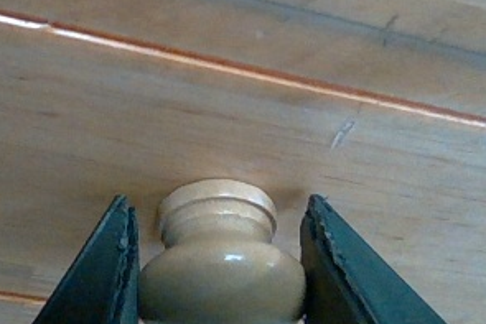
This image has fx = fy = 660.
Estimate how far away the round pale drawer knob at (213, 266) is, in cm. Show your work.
True size ~ 2.1 cm
Edge pixels: (147, 266), (300, 266)
Apparent size = 300 - 147 = 153 px
Distance from the camera = focal length * true size / apparent size = 660 * 2.1 / 153 = 9.1 cm
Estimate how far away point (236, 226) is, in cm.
9.4
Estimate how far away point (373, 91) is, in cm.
8.5
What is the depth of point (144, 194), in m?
0.101
